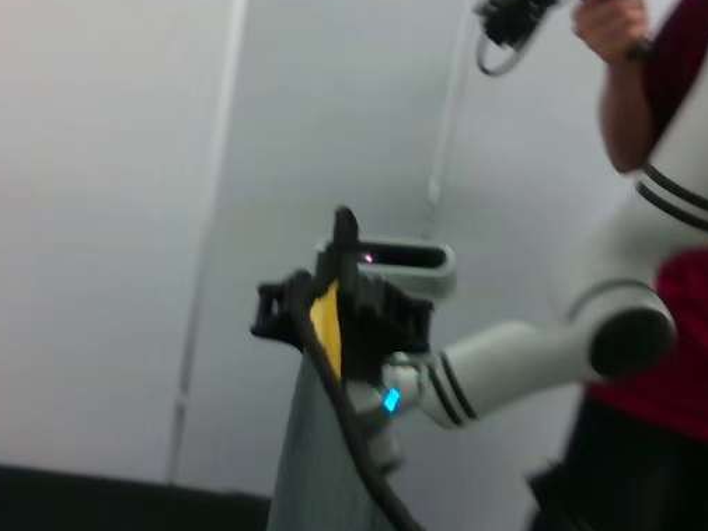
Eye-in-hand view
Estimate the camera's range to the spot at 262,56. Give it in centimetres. Its depth is about 142.8 cm.
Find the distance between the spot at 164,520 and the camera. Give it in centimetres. Around 82.5 cm.
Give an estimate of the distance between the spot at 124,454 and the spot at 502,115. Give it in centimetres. That's roughly 87.8 cm.
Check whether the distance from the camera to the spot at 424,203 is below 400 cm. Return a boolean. true
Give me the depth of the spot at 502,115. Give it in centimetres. About 147.5 cm.
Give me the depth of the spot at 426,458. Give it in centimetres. That's 145.3 cm.
